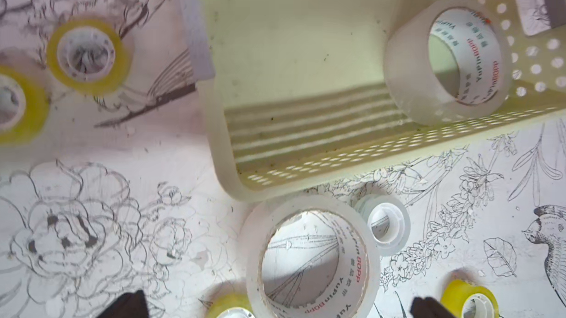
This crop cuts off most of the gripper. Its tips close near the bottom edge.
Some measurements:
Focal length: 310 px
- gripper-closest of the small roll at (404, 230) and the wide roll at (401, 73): small roll
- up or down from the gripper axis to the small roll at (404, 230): down
